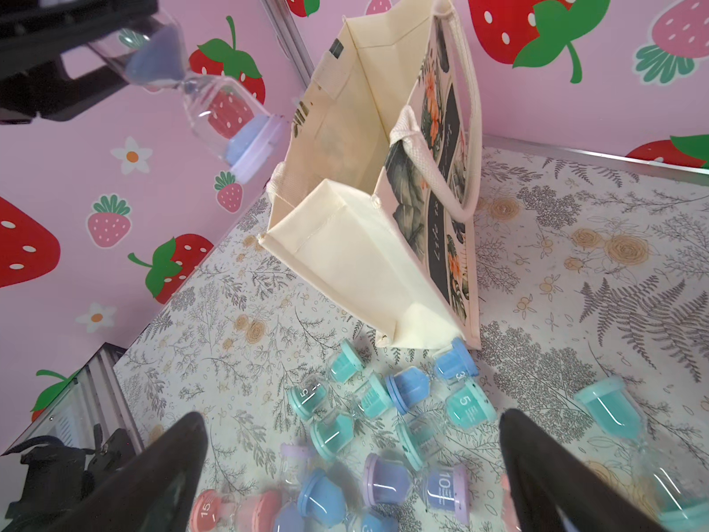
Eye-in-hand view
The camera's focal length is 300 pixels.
(1) Work out where to send the fingers, relative to themselves, to reach the cream canvas bag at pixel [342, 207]. (Unit: metres) A rough figure will do. Number only. Count left and down and forward as positive.
Solution: 0.01, -0.02, 0.16
